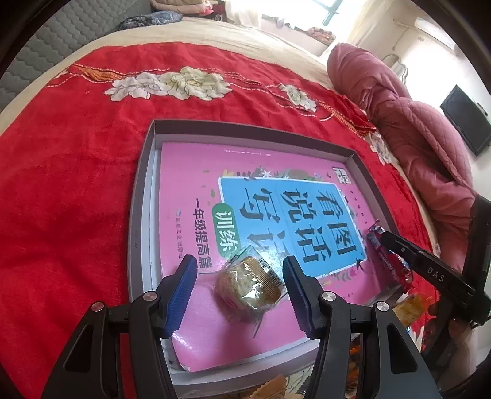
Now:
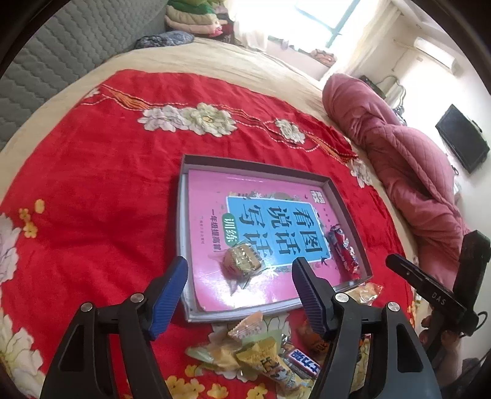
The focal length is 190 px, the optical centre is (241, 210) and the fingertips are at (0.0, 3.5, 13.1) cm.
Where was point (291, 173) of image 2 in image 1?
[307, 144]
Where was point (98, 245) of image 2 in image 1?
[42, 263]
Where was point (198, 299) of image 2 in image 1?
[177, 355]
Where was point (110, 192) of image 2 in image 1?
[52, 186]
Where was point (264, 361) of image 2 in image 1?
out of view
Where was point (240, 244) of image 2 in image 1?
[243, 257]
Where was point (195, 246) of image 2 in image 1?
[169, 263]
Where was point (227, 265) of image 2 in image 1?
[223, 296]
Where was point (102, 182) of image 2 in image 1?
[45, 173]
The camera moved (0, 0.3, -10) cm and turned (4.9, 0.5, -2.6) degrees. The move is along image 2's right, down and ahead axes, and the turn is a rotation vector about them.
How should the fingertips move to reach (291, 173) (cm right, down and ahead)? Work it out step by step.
In image 1: (307, 144)
Lens distortion: too large to triangulate
Estimated depth ≈ 34.8 cm
Right of the camera ≈ 9.4 cm
Down from the camera ≈ -6.9 cm
Offset = (right, down, depth) − fingertips = (9.4, -6.9, 34.8) − (0.0, 3.5, 13.1) = (9.4, -10.4, 21.7) cm
Between the fingers? no
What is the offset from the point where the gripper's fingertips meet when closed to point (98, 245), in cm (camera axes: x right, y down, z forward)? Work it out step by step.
In image 1: (42, 263)
Lens distortion: too large to triangulate
Estimated depth ≈ 18.3 cm
Right of the camera ≈ -17.7 cm
Down from the camera ≈ 4.3 cm
Offset = (right, down, depth) − fingertips = (-17.7, 4.3, 18.3) − (0.0, 3.5, 13.1) = (-17.7, 0.8, 5.2) cm
Between the fingers? no
